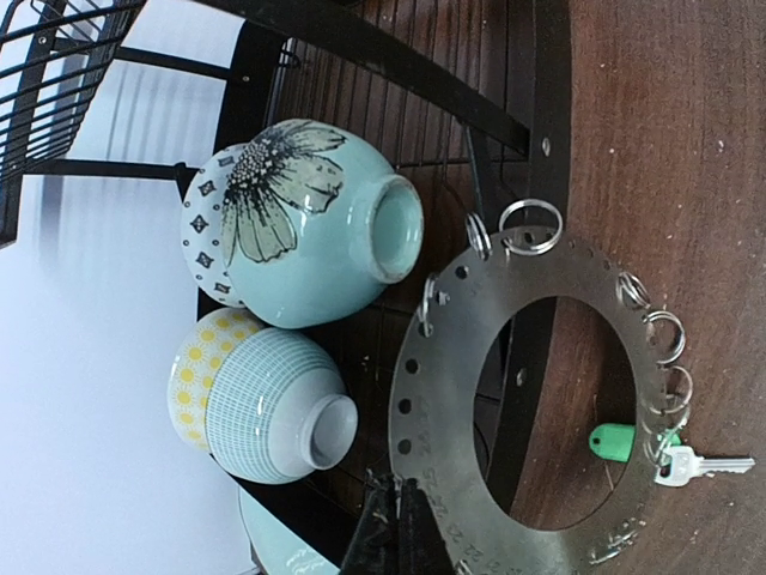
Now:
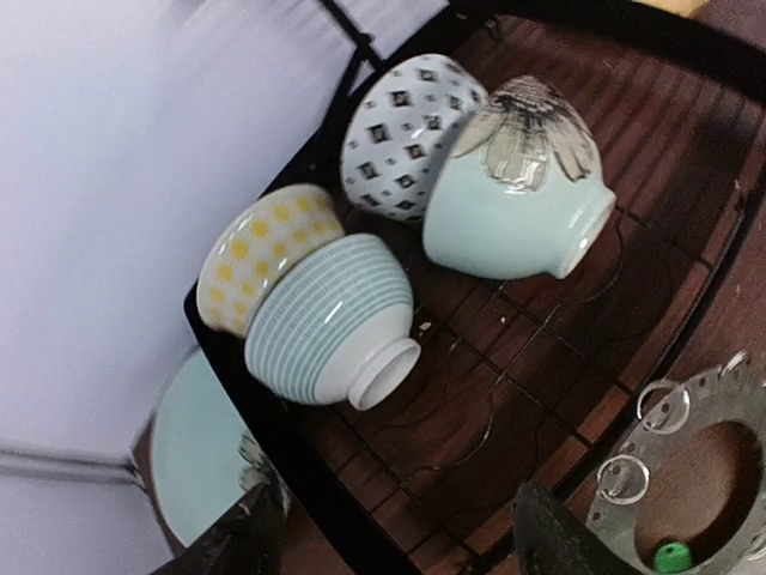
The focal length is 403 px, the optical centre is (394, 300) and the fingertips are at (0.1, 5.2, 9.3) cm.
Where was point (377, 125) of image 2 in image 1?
[199, 255]
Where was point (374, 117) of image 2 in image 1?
[193, 251]
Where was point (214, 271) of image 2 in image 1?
[180, 420]
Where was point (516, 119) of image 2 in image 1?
[244, 202]
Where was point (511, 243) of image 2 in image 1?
[318, 295]
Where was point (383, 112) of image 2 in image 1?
[195, 243]
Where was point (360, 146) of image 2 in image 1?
[203, 275]
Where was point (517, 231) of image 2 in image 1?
[312, 285]
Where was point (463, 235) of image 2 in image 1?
[286, 308]
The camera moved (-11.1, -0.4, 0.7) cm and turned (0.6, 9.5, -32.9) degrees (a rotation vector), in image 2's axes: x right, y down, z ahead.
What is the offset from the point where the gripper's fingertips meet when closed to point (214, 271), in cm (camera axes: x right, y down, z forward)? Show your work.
Same point in image 1: (180, 420)
Lens distortion: too large to triangulate
Depth ~ 21.5 cm
Right of the camera ~ -10.3 cm
Down from the camera ~ -1.7 cm
From the fingertips = (right, down, depth) - fingertips = (-10.3, -1.7, 21.5) - (0.1, 5.2, 9.3) = (-10.4, -6.9, 12.2) cm
Between the fingers? no
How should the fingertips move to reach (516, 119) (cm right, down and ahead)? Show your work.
Same point in image 1: (244, 202)
Lens distortion: large, but it mostly cancels out here
Without the rotation = (244, 202) rotated by (-0.6, -9.5, 32.9) degrees = (251, 111)
Disparity in x = 251 - 516 = -265 px
Pixels from centre = 251 - 394 = -143 px
Depth = (focal length * move right - pixels from centre * move ahead) / disparity = (403 * (-11.1) - (-143) * 0.7) / (-265) = (-4473.3 - (-100.1)) / (-265) = -4373.2 / (-265) = 16.5 cm
Right of the camera ~ 5.5 cm
Down from the camera ~ -8.2 cm
From the fingertips = (right, down, depth) - fingertips = (5.5, -8.2, 16.5) - (0.1, 5.2, 9.3) = (5.4, -13.4, 7.2) cm
Between the fingers? no
